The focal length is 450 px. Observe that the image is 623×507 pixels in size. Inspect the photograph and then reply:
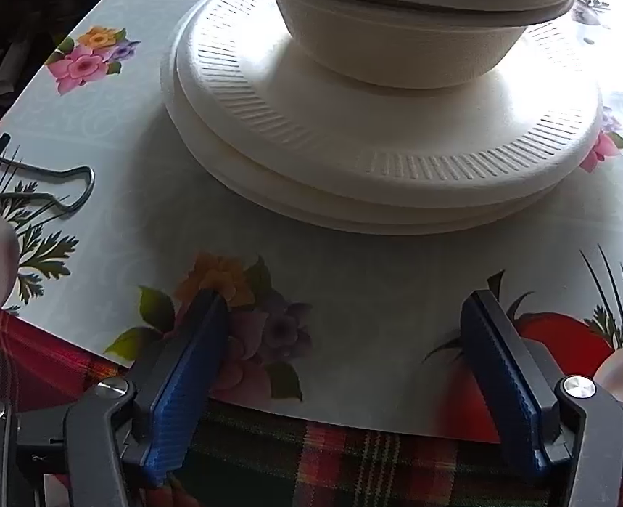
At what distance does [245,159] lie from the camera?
12.9cm

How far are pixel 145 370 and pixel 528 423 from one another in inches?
3.05

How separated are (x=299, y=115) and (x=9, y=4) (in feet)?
2.92

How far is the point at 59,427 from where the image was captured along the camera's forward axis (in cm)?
7.7

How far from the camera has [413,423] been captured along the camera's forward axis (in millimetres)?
110

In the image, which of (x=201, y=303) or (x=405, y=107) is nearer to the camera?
(x=201, y=303)

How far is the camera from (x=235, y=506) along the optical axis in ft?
0.34

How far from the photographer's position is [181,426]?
89 millimetres

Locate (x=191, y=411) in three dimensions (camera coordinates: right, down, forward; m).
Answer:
(-0.027, 0.037, 0.096)

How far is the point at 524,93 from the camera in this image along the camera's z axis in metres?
0.15

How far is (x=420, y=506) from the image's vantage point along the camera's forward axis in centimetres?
9.9

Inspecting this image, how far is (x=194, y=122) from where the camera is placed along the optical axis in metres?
0.14

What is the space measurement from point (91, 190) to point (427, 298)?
127 mm

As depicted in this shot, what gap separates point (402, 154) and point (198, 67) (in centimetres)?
7.8

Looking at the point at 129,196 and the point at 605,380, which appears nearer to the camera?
the point at 605,380

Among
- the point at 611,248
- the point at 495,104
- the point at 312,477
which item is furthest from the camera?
the point at 495,104

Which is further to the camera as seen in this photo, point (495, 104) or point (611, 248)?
point (495, 104)

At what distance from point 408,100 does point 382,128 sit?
0.02 metres

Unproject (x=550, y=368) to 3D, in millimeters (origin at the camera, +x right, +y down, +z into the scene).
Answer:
(50, 27, 84)

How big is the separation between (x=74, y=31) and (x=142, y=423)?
0.23 metres

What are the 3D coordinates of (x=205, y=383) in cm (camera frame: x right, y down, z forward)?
(-2.6, 3.2, 10.5)

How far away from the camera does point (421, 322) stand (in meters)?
0.12

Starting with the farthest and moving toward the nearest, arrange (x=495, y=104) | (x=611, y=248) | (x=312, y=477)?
(x=495, y=104) → (x=611, y=248) → (x=312, y=477)
